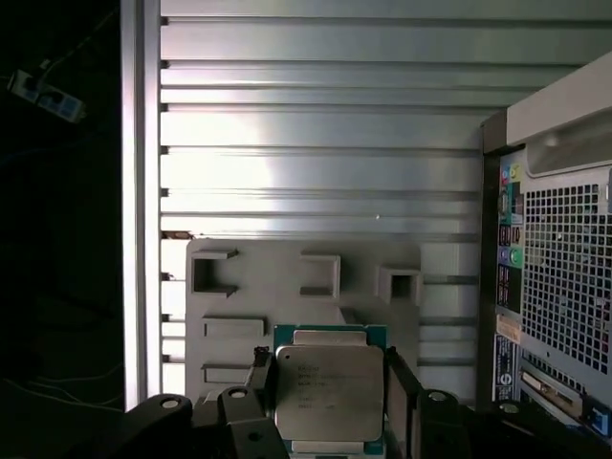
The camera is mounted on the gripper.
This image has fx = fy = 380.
(1) Relative to the grey fixture plate located at (288, 287), how far back does the surface at (89, 120) sit?
Solution: approximately 0.821 meters
(2) Relative to the cpu located at (330, 391), how far back does the surface at (86, 427) sit?
Solution: approximately 1.081 meters
(3) Based on this photo, what's the distance between the grey fixture plate located at (288, 287) and the cpu located at (330, 391)?
Solution: approximately 0.208 meters
